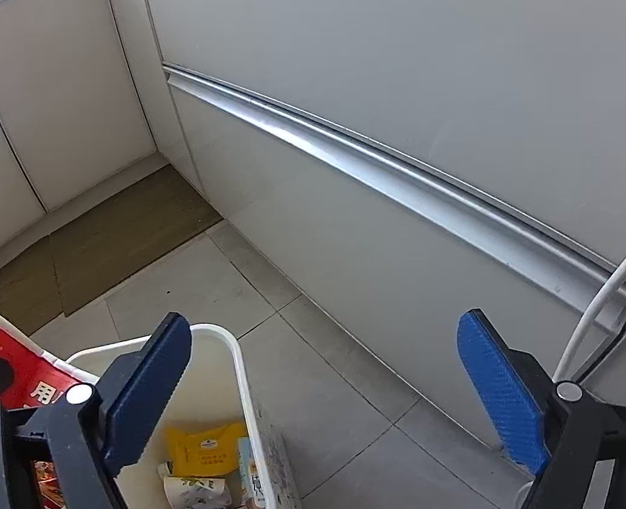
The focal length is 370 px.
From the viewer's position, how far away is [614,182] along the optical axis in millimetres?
126

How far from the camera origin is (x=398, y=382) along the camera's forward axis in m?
0.543

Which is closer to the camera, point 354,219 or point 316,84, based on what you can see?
point 316,84

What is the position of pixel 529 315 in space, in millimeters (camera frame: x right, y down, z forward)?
(145, 44, 216)

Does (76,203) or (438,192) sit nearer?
(438,192)

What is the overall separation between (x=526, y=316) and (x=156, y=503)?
482mm

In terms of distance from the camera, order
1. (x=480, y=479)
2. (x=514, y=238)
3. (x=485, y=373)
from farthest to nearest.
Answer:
(x=480, y=479) → (x=514, y=238) → (x=485, y=373)

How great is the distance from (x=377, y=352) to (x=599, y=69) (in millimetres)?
425

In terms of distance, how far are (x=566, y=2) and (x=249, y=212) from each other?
0.525 m

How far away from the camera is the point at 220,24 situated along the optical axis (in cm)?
32.9

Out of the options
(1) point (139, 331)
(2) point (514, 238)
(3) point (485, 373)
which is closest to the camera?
(3) point (485, 373)

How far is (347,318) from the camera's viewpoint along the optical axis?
1.612 feet

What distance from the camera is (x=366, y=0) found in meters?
0.182

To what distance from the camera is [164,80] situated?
1.962 ft

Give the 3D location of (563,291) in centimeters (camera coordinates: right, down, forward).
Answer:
(14.8, 2.6, 18.2)

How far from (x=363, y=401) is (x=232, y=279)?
0.362 metres

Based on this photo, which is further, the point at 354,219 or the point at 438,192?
the point at 354,219

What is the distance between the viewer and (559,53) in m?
0.116

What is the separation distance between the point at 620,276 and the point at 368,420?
1.478 feet

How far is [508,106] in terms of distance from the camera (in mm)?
155

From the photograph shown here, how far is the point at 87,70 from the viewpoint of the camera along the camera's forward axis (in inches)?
29.31

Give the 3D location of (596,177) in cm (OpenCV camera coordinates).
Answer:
(13.4, -3.3, 13.3)

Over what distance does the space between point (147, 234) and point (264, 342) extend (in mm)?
462
